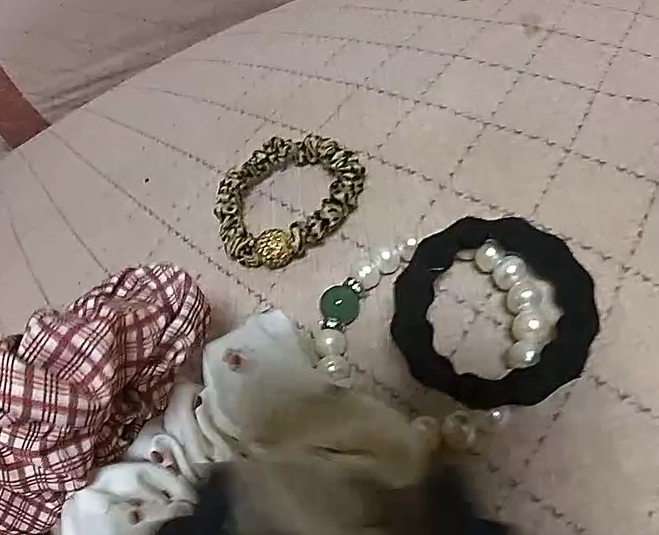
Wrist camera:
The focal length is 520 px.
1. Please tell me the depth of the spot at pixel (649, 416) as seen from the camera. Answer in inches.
about 4.2 in
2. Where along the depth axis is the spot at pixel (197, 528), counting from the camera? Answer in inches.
about 3.4 in
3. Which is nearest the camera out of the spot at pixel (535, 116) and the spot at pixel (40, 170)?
the spot at pixel (535, 116)
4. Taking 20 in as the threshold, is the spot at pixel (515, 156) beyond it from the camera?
no
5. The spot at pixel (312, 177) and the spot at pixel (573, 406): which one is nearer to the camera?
the spot at pixel (573, 406)
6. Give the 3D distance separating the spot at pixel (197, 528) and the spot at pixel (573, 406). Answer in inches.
about 3.6 in
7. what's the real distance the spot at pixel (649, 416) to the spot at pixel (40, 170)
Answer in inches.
about 15.8 in
